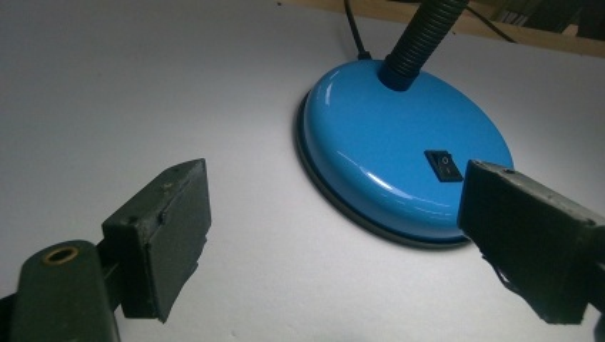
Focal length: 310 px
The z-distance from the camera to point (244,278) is 134 millimetres.
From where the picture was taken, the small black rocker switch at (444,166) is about 169 millimetres away.
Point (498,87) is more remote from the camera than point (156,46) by 81 millimetres.
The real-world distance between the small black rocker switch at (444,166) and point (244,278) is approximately 119 millimetres.
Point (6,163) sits 140 millimetres from the camera.
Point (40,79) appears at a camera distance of 174 millimetres.
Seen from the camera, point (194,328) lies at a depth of 119 millimetres.
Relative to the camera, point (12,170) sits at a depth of 139 millimetres.
